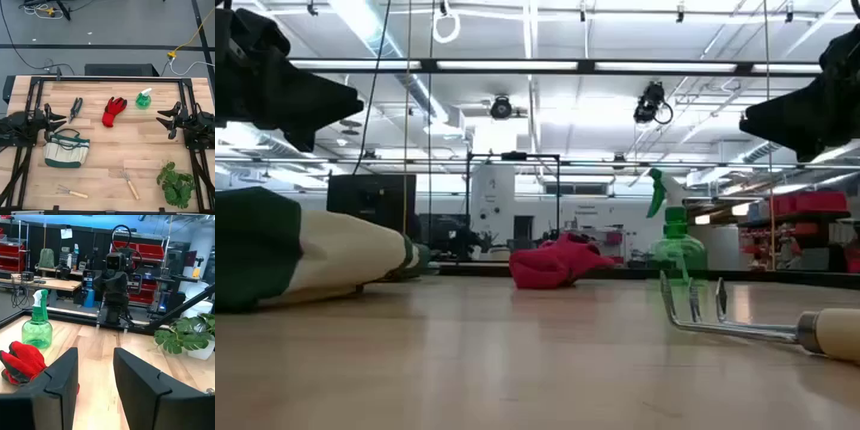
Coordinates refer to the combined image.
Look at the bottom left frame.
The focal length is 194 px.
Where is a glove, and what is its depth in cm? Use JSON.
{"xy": [23, 363], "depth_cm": 36.2}
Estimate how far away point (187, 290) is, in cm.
420.1
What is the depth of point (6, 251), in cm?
477.4
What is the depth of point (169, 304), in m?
4.415
